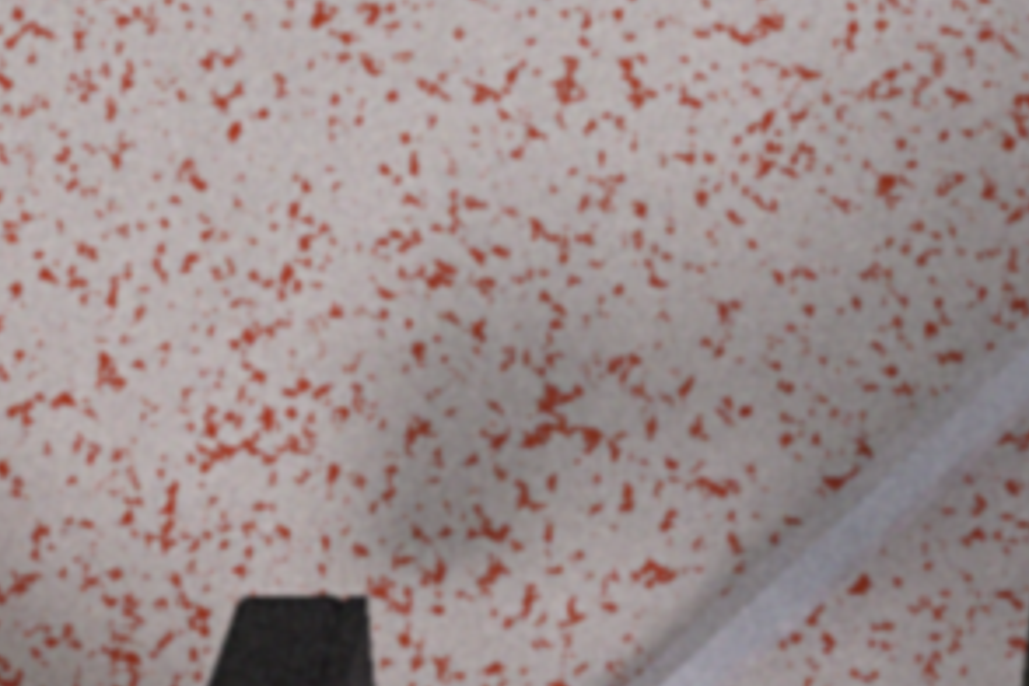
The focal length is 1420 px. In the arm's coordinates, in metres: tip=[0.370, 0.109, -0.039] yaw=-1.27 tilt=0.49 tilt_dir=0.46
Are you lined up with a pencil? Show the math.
Pencil: pixel (820, 554)
Where the gripper would land: (701, 634)
Gap right in the image ≈ 0.013 m
Gap up in the image ≈ 0.009 m
Image right, in the arm's axes = (cos(yaw), sin(yaw)) = (cos(-1.27), sin(-1.27)) = (0.296, -0.955)
Image up, in the arm's axes = (-sin(yaw), cos(yaw)) = (0.955, 0.296)
Move = gap right × image right + gap up × image up = 0.013 × (0.296, -0.955) + 0.009 × (0.955, 0.296) = (0.012, -0.010) m
New position = tip + move = (0.370, 0.109) + (0.012, -0.010) = (0.382, 0.099) m
Length of the move = √(0.012² + (-0.010)²) = 0.016 m
Lined up (within 0.02 m)? 0.016 < 0.02, so yes
